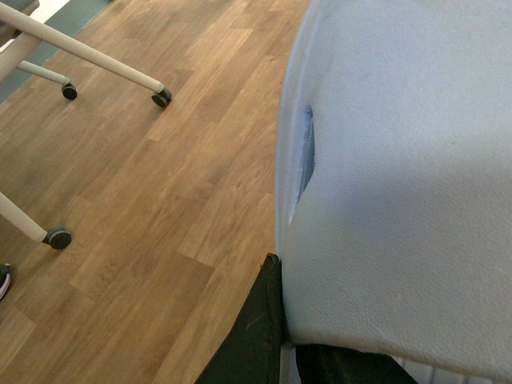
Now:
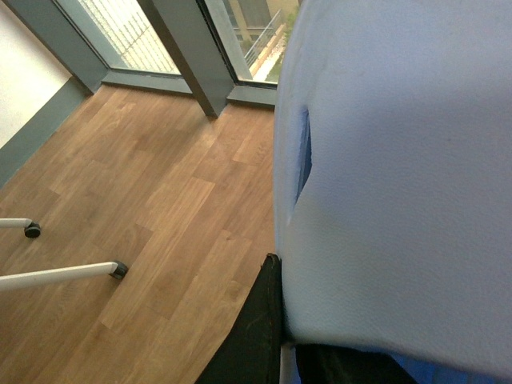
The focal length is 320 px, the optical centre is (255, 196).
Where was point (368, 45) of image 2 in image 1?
moved
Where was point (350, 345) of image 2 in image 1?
on the gripper
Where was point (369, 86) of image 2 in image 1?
moved
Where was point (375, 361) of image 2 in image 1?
on the gripper
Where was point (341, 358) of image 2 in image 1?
on the gripper
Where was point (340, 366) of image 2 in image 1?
on the gripper
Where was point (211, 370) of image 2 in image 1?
on the gripper
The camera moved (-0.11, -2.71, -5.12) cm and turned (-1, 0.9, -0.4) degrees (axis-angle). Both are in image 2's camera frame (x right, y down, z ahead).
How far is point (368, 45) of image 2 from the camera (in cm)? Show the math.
In image 1: it moved, so can't triangulate
Depth ≈ 7.4 cm
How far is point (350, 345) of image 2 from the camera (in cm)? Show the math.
In image 1: it moves with the camera, so can't triangulate
Depth ≈ 6.1 cm
